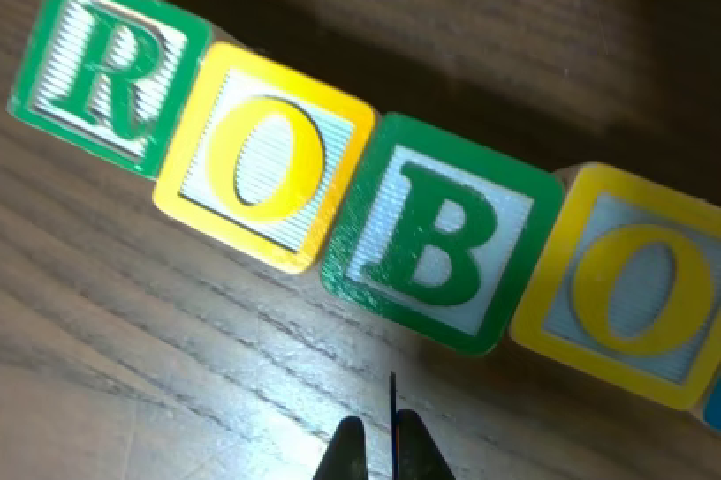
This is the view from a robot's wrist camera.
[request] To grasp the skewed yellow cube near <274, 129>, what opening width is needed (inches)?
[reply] 1.2
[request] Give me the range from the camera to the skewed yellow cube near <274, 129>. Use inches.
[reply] 3.6
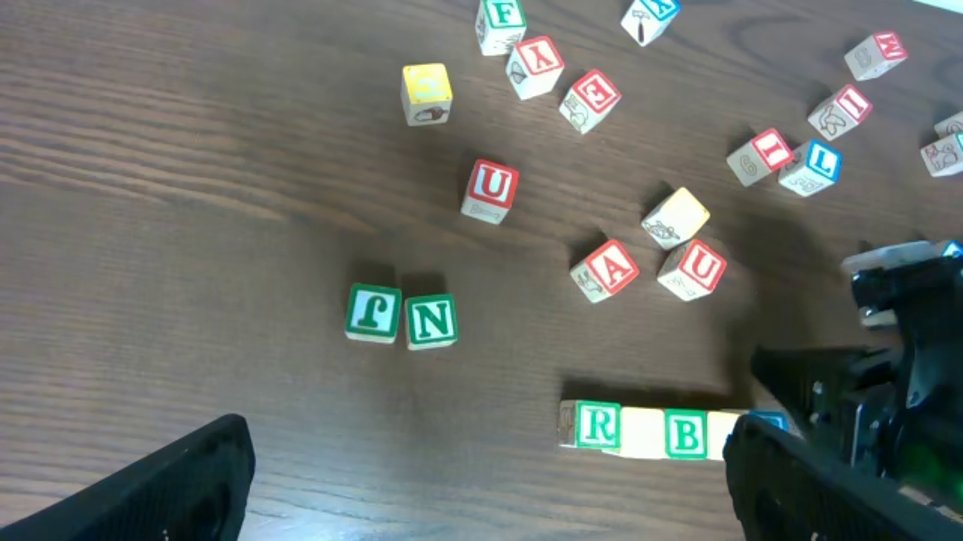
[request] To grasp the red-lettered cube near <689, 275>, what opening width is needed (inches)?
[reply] 1.5
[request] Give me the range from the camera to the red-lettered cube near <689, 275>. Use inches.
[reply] 13.5
